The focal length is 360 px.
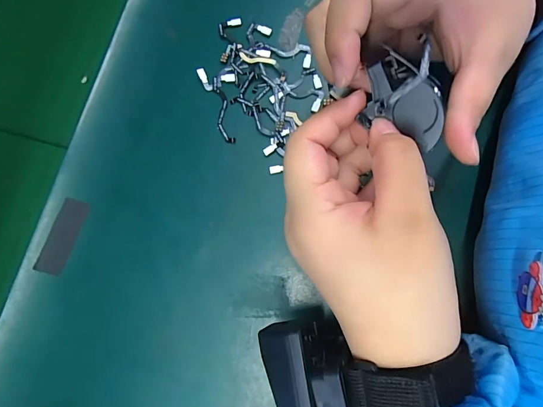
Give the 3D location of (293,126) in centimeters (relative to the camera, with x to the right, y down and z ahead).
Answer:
(1.7, -5.7, 26.7)

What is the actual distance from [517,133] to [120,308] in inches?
10.92

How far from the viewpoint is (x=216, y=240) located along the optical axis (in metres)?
0.26

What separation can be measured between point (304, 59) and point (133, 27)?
0.13m

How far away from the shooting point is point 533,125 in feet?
0.61

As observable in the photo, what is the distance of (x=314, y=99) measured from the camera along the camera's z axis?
0.27m

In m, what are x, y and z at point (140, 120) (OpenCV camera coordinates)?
(-0.096, -0.062, 0.278)

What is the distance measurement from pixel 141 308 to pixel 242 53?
0.661 feet

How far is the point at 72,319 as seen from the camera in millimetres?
259

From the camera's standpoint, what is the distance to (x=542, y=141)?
17.7 cm

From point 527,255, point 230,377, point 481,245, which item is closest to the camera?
point 527,255

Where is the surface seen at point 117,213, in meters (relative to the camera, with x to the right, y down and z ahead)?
(-0.109, 0.007, 0.269)

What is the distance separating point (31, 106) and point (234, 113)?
0.536 feet

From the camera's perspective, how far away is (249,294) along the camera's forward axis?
25.5 centimetres

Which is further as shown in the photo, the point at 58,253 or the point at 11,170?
the point at 11,170

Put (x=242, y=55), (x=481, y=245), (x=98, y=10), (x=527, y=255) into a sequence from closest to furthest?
(x=527, y=255) < (x=481, y=245) < (x=242, y=55) < (x=98, y=10)

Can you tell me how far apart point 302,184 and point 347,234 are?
3.2 cm

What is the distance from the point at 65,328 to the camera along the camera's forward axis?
0.26m

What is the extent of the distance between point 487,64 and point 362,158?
78 mm

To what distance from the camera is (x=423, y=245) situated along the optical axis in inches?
5.91

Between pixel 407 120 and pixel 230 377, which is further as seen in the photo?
pixel 230 377

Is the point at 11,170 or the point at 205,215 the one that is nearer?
the point at 205,215

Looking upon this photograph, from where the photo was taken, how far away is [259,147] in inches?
10.54
